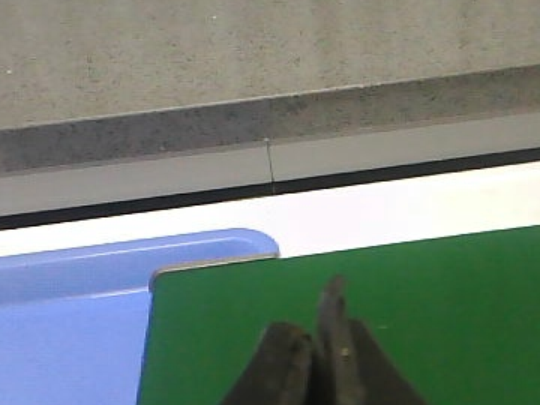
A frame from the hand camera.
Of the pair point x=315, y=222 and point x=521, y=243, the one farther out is point x=315, y=222.
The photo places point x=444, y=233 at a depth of 0.565 metres.
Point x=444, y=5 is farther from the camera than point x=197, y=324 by 0.280 metres.
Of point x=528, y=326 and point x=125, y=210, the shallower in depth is point x=528, y=326.
